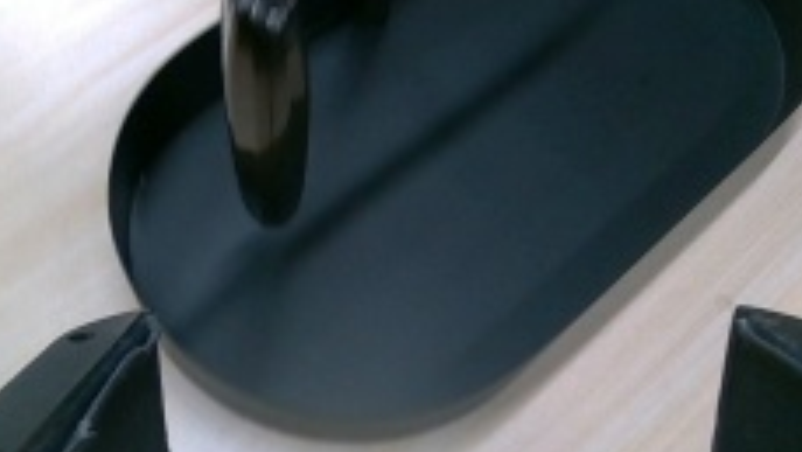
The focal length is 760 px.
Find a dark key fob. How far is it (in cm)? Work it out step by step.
Position in the image: (264, 50)
Edges: (222, 54), (302, 54)
Size in the image = 302 − 222 = 80 px
True size ≈ 1.9 cm
Depth = focal length × true size / size in the image = 760 × 1.9 / 80 = 18.1 cm
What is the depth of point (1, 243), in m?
0.248
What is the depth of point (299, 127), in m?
0.195
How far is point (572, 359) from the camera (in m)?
0.251
